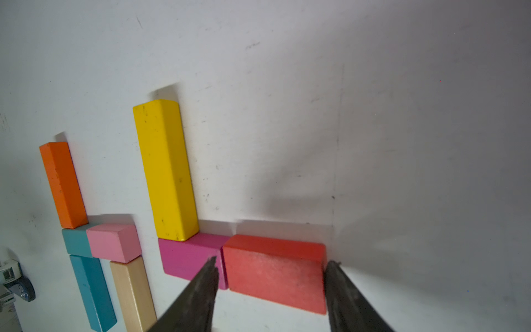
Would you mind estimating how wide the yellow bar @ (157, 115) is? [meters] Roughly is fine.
About 0.03 m.
